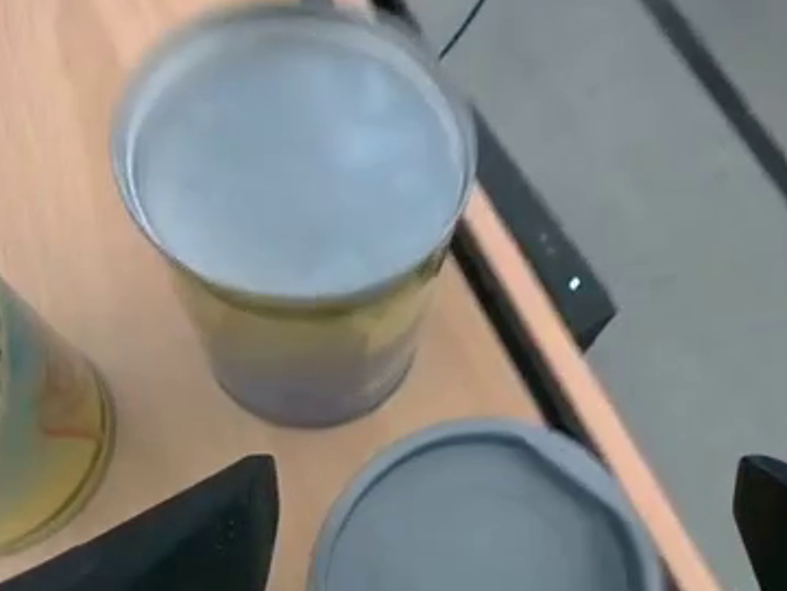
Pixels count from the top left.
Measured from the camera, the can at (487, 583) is 0.129 meters away.
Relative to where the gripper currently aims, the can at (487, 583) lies 0.004 meters left and 0.028 meters down.
